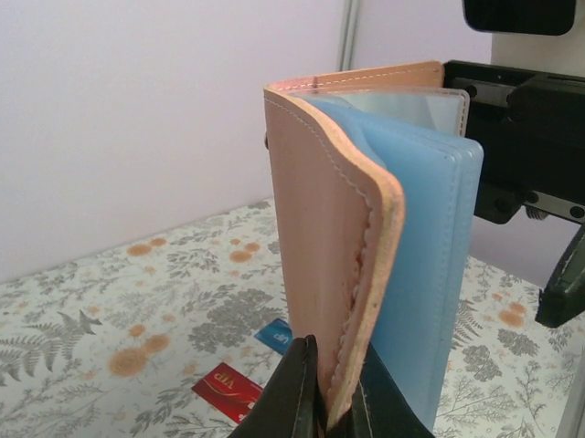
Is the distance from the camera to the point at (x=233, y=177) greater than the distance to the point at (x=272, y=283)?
yep
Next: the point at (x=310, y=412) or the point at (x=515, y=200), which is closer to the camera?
the point at (x=310, y=412)
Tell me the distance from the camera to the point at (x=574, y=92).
13.6 cm
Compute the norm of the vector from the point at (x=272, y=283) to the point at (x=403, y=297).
59.5 cm
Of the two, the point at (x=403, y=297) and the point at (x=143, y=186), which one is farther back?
the point at (x=143, y=186)
